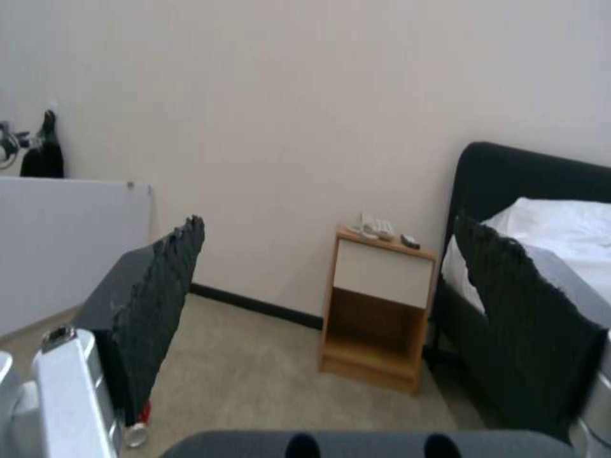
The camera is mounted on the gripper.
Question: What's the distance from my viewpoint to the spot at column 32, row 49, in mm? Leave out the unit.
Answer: 1678

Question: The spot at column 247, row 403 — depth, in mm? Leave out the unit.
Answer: 995

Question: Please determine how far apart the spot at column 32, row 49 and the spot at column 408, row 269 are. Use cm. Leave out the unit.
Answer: 212.1

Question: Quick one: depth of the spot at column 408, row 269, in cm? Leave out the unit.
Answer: 117.2

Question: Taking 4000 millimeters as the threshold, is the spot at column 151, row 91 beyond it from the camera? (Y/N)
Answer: N

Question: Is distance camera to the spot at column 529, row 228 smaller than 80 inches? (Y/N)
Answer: Y

